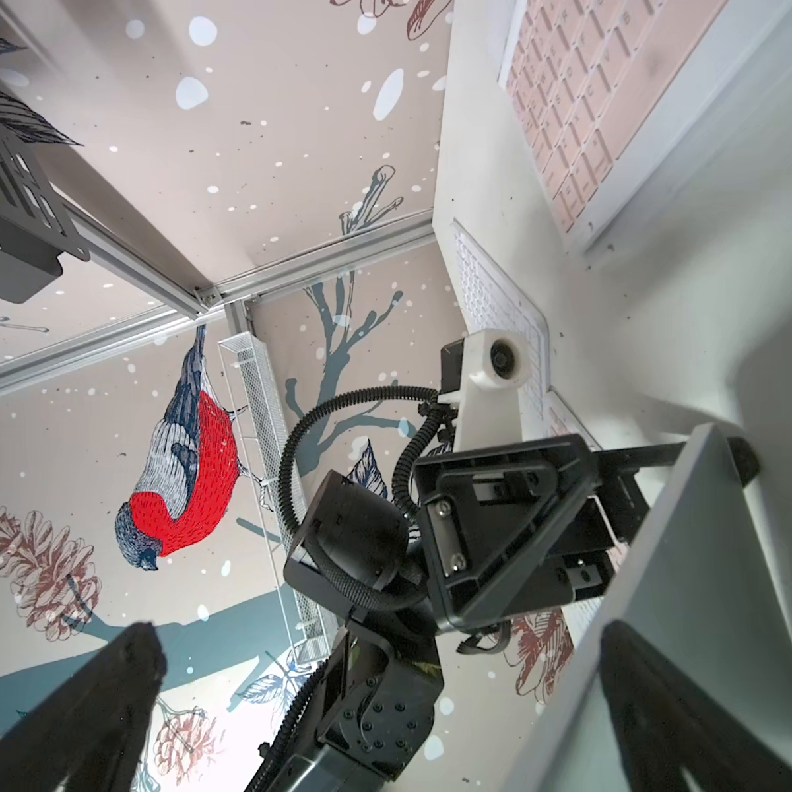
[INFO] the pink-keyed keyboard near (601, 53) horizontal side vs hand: right
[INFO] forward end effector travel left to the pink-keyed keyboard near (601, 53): 16.6 cm
